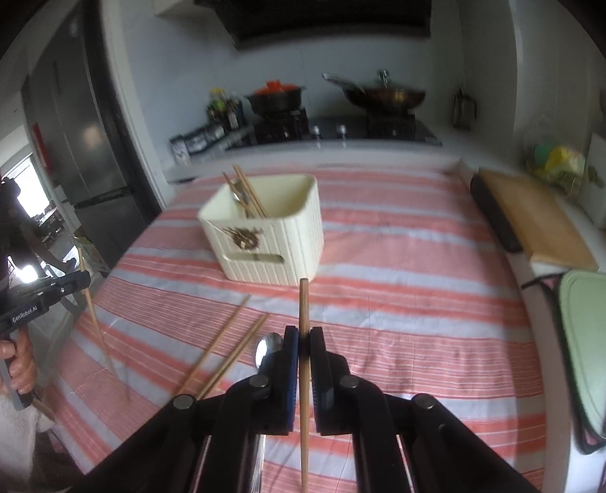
front-most of the spot at (352, 344), the spot at (240, 120): spot at (352, 344)
greater camera distance (the spot at (328, 122), the spot at (180, 284)): spot at (328, 122)
the spot at (341, 336) depth (from camera) (centimeters): 29.2
the spot at (187, 366) distance from viewpoint (centimeters): 28.1
camera depth of the spot at (319, 96) (centimeters): 103.2
Euclidean distance the spot at (180, 284) to the spot at (319, 96) (centimeters): 106.4
the spot at (187, 366) / the spot at (341, 336) distance (centimeters): 21.5
